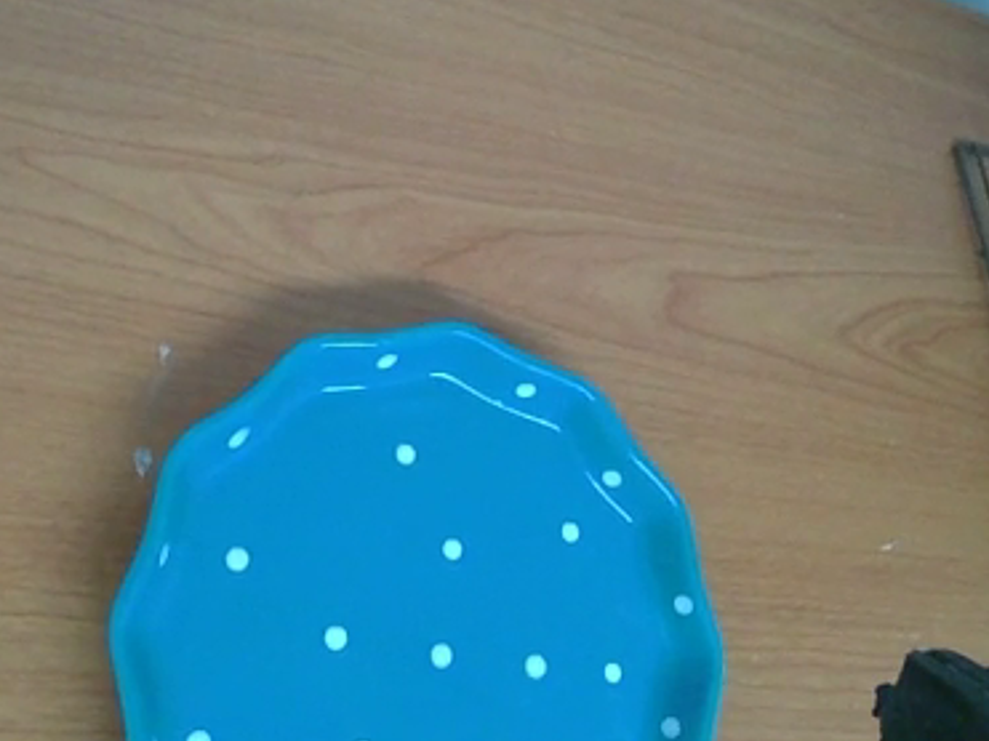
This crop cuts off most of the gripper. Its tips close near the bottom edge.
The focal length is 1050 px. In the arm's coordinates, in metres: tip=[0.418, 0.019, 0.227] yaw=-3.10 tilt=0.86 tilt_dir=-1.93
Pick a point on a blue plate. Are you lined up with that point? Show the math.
Blue plate: pixel (414, 633)
Where the gripper would land if lowered straight down: (57, 704)
Offset right in the picture ~ 0.102 m
Offset up in the picture ~ 0.021 m
Picture right, in the arm's axes = (cos(yaw), sin(yaw)) = (cos(-3.10), sin(-3.10)) = (-0.999, -0.042)
Picture up, in the arm's axes = (-sin(yaw), cos(yaw)) = (0.042, -0.999)
Move = offset right * picture right + offset up * picture up = 0.102 * (-0.999, -0.042) + 0.021 * (0.042, -0.999) = (-0.101, -0.025) m
Target = tip + move = (0.418, 0.019) + (-0.101, -0.025) = (0.317, -0.006) m
Distance to move = sqrt((-0.101)**2 + (-0.025)**2) = 0.104 m
Lined up (within 0.02 m)? 0.104 >= 0.02, so no
